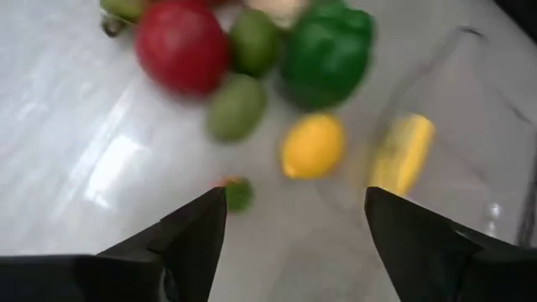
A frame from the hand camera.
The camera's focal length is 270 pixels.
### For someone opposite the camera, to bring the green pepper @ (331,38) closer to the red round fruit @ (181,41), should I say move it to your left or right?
right

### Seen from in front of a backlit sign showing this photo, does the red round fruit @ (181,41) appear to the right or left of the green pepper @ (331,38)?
left

